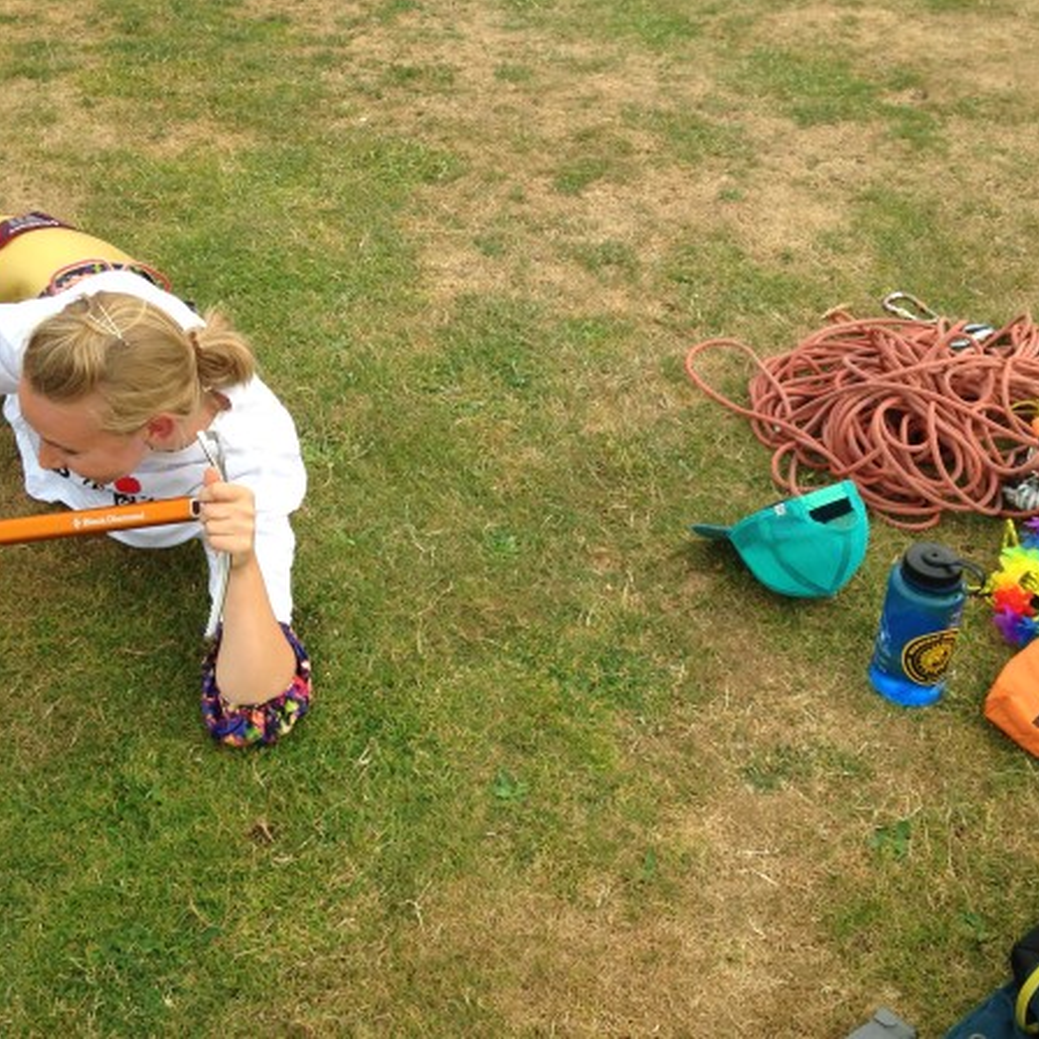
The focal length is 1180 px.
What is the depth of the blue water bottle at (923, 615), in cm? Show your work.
Edges: (937, 543), (898, 705)
Real size: about 35.6 cm
Size in the image = sqrt((937 - 898)^2 + (705 - 543)^2) = 167 px
Distance from the camera = focal length * real size / size in the image = 1180 * 35.6 / 167 = 251.5 cm
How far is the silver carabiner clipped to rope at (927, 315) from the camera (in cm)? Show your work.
Edges: (880, 299), (986, 340)
Real size: about 38.1 cm
Size in the image = sqrt((986 - 880)^2 + (340 - 299)^2) = 114 px
Distance from the camera = focal length * real size / size in the image = 1180 * 38.1 / 114 = 394.4 cm
